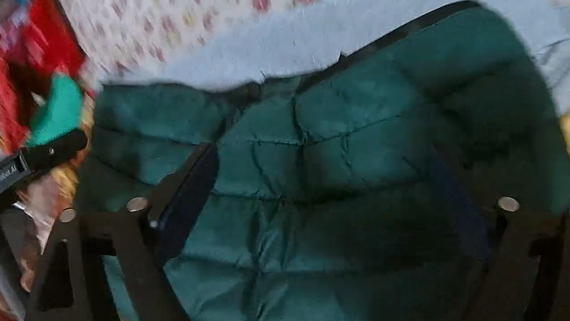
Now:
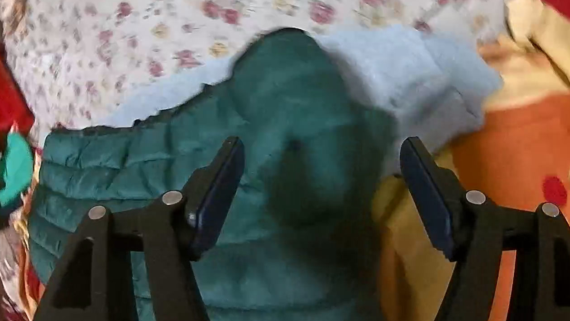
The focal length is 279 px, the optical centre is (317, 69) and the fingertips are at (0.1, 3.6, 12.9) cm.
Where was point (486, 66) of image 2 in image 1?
out of view
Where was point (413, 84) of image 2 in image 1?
[550, 45]
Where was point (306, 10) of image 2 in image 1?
out of view
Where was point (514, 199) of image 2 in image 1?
out of view
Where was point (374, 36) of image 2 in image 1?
out of view
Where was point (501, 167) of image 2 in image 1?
out of view
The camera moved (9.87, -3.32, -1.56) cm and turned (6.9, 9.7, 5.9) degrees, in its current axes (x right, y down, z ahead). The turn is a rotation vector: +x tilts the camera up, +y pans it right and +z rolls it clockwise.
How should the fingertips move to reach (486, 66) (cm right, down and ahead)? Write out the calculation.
In image 1: out of view, so can't triangulate
Estimated depth ~ 24.2 cm
Right of the camera ~ 17.0 cm
Down from the camera ~ -0.3 cm
Offset = (right, down, depth) - fingertips = (17.0, -0.3, 24.2) - (0.1, 3.6, 12.9) = (16.9, -3.9, 11.3) cm
Between the fingers? no
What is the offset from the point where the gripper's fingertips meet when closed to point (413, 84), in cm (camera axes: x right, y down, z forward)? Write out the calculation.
In image 1: (550, 45)
Lens distortion: too large to triangulate
Estimated depth ~ 25.4 cm
Right of the camera ~ 9.1 cm
Down from the camera ~ 1.5 cm
Offset = (right, down, depth) - fingertips = (9.1, 1.5, 25.4) - (0.1, 3.6, 12.9) = (9.0, -2.1, 12.5) cm
Between the fingers? no
